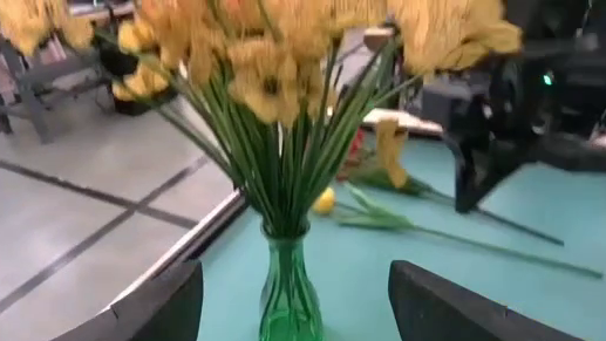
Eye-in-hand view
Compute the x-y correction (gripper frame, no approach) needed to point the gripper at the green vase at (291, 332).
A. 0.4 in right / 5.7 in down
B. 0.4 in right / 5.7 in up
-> A
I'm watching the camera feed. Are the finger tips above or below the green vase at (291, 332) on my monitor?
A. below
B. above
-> B
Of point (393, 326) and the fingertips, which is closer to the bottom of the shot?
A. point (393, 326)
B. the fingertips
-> A
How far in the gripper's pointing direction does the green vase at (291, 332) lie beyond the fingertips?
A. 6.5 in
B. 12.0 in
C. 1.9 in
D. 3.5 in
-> A
